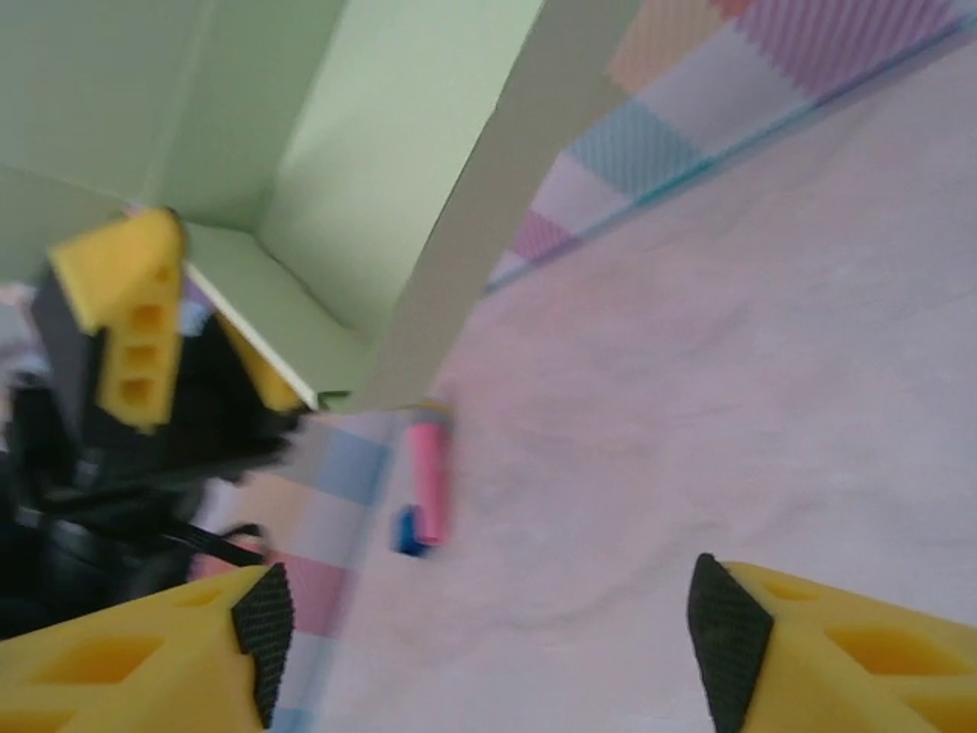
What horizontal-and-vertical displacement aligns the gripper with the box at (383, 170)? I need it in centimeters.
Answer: left 3.2, up 4.6
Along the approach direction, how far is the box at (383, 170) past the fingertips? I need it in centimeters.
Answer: 12.5
